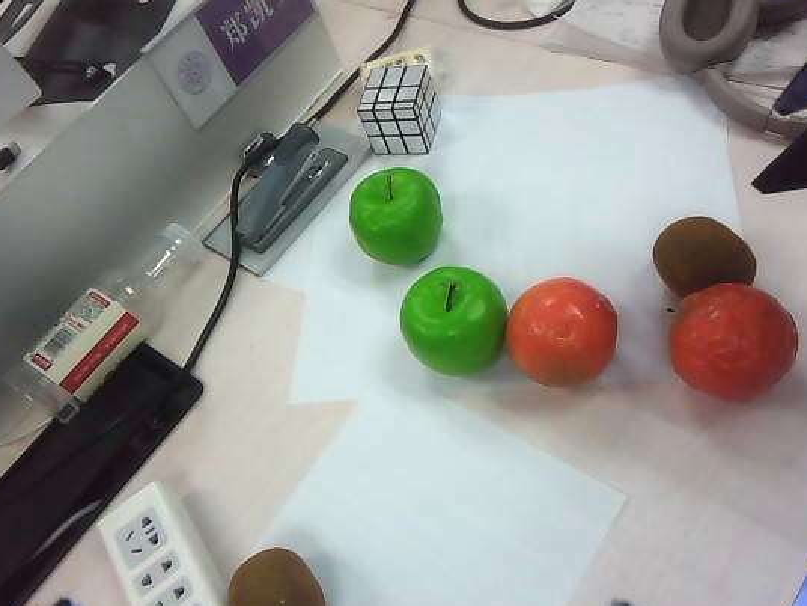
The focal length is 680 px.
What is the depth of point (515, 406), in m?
0.512
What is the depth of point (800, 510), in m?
0.427
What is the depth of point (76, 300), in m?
0.635
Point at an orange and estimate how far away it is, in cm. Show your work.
Position in the image: (563, 332)
Endpoints: (506, 331), (618, 331)
Span in the image = 618 − 506 = 112 px
Real span ≈ 7.5 cm
Depth = focal length × real span / span in the image = 680 × 7.5 / 112 = 45.5 cm
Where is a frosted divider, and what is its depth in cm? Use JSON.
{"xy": [80, 214], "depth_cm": 60.0}
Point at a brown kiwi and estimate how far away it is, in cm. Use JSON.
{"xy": [702, 254], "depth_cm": 48.0}
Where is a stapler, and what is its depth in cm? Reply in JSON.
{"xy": [288, 184], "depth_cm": 65.4}
